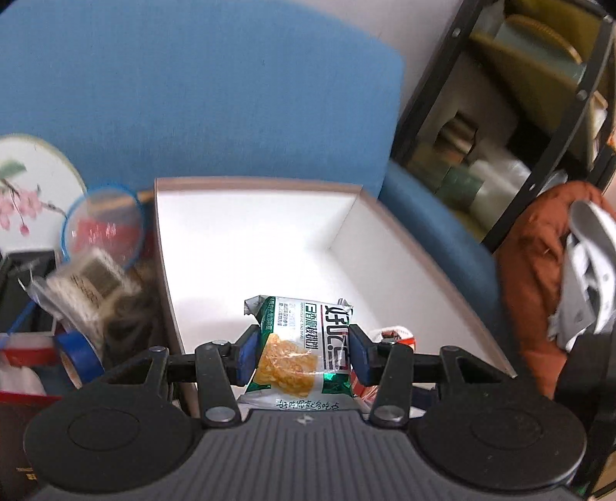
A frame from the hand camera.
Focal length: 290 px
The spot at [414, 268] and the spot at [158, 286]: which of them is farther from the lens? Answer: The spot at [414, 268] is more distant.
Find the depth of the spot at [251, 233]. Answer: Its depth is about 34.2 cm.
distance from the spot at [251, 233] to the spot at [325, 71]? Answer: My estimate is 22.2 cm.
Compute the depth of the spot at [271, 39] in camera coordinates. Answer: That's 24.5 cm.
